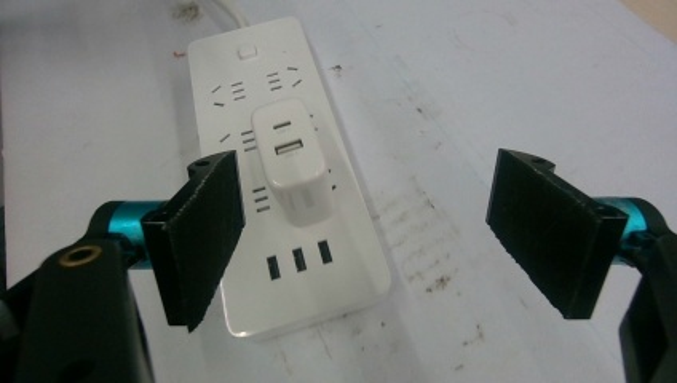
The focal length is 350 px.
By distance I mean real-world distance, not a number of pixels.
1. What distance is there between the spot at (178, 43) and the spot at (267, 59)?
11.2 centimeters
2. What's the camera's distance to the spot at (589, 363)?
17.8 centimeters
3. the depth at the spot at (178, 43)?
30.1 centimeters
4. Who's closer to the camera, the spot at (470, 58) or the spot at (447, 311)?
the spot at (447, 311)
5. Which is farther away in this picture, the spot at (267, 59) or the spot at (18, 106)?
the spot at (18, 106)
